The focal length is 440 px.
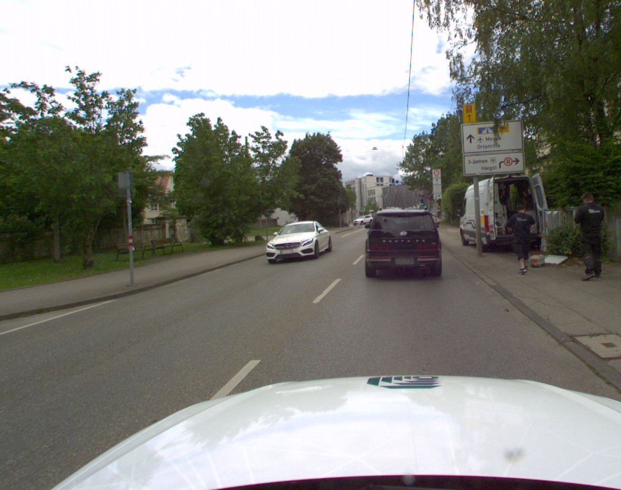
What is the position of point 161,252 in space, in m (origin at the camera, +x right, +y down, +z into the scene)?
(-7.33, 0.28, 24.61)

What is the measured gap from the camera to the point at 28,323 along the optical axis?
9053 millimetres

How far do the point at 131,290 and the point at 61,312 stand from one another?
78.1 inches

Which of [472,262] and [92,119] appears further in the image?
[92,119]

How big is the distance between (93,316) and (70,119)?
8.55 metres

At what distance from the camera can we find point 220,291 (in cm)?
1042

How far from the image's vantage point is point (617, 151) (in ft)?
31.3

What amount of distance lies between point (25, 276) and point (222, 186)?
1153cm

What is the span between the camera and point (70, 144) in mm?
15315

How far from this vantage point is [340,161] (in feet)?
173

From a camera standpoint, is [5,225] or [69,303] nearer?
[69,303]

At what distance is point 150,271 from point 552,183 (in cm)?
1334

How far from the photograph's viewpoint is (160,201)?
2433 cm

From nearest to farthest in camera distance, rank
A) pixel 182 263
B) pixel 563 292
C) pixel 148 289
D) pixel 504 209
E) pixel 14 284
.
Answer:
pixel 563 292, pixel 148 289, pixel 14 284, pixel 504 209, pixel 182 263

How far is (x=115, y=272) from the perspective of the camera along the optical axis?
1569 cm

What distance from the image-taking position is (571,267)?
31.1 feet

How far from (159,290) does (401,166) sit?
44726mm

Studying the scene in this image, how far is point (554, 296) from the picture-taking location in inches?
269

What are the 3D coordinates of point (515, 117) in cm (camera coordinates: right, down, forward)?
(775, -474, 1502)

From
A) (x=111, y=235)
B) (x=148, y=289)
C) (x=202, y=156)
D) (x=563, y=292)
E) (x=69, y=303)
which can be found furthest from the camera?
(x=111, y=235)

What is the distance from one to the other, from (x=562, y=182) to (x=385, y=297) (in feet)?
25.4

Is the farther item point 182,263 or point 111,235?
point 111,235

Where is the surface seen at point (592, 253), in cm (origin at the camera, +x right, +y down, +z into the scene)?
(583, 21, 812)
